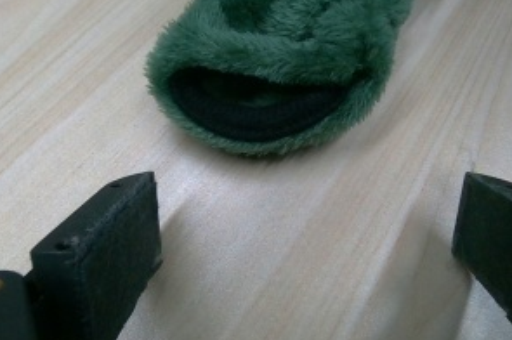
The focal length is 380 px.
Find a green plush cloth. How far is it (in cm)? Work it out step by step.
Location: (269, 61)
Edges: (148, 58), (391, 58)
Apparent span = 391 − 148 = 243 px
True span ≈ 6.6 cm
Depth = focal length × true span / apparent span = 380 × 6.6 / 243 = 10.3 cm
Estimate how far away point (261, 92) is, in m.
0.112
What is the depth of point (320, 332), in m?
0.095
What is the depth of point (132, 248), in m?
0.076
